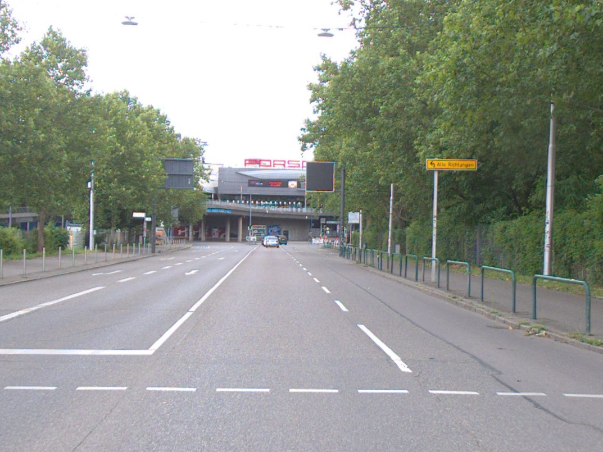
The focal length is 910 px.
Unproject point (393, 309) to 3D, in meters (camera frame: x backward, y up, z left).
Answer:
(-20.54, -1.79, -2.09)

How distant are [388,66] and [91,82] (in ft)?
64.4

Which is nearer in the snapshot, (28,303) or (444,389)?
(444,389)

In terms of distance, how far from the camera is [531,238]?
3427 cm

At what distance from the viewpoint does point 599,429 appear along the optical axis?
298 inches

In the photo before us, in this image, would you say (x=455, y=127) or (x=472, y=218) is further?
(x=472, y=218)

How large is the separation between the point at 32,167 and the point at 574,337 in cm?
3146

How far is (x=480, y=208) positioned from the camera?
137 ft

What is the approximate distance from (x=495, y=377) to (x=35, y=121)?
34.0 m

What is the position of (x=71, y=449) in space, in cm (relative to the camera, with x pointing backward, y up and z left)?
(-655, -154, 166)

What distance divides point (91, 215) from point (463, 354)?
196ft

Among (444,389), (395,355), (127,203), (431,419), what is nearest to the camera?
(431,419)

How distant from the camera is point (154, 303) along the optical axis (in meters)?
20.2

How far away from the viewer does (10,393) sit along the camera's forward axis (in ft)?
28.4

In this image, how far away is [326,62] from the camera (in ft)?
161

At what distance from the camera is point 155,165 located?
73.3 meters

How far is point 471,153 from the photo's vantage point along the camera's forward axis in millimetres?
39377

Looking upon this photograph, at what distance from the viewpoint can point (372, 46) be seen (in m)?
48.1

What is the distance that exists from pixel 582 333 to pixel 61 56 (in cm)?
4414

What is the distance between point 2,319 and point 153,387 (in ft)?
27.1

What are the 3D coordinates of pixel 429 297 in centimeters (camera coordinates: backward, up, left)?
(-2460, -187, -348)

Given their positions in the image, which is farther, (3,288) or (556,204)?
(556,204)

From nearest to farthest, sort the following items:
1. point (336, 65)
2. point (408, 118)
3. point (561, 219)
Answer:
point (561, 219)
point (408, 118)
point (336, 65)
